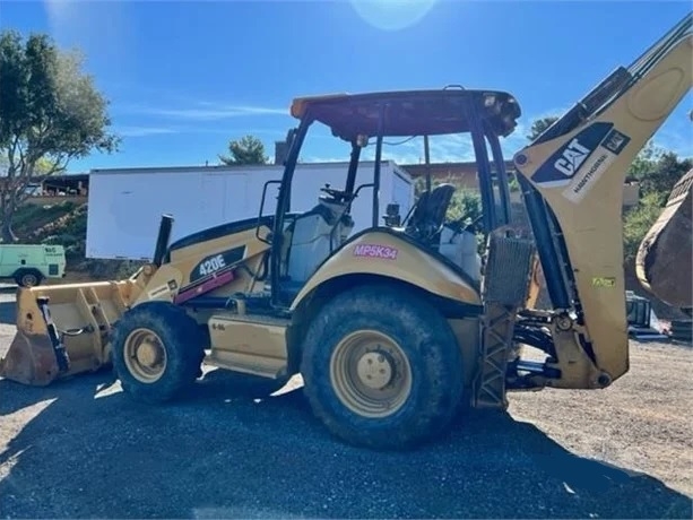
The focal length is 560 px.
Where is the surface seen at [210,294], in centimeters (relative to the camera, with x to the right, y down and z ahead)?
(-128, 33, 524)

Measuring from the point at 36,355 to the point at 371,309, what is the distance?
3.52 metres

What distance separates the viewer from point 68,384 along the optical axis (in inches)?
216

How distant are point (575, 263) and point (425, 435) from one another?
1.52 m

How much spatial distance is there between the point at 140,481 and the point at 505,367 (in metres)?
2.45

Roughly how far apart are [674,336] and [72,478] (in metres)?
10.4

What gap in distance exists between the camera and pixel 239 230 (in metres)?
5.23

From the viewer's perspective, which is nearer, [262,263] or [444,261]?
[444,261]

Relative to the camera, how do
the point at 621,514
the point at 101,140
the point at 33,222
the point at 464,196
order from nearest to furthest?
the point at 621,514 < the point at 464,196 < the point at 101,140 < the point at 33,222

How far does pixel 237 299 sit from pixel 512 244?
2479 millimetres

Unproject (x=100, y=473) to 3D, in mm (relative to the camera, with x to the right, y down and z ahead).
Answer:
(-1558, 1347, 3506)

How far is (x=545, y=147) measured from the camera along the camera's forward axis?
12.5 feet

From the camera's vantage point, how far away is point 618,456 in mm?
3979

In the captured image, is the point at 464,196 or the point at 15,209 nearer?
the point at 464,196

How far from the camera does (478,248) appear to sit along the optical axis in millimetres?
4595

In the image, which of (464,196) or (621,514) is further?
(464,196)

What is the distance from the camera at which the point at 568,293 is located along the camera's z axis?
3.80 meters

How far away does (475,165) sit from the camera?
4.24m

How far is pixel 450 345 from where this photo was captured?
3764 millimetres

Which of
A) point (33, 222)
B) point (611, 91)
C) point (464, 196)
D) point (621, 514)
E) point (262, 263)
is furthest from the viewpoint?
point (33, 222)

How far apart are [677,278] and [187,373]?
3.88 metres

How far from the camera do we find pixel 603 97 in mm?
3932

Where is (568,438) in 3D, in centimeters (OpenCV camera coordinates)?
(172, 139, 432)
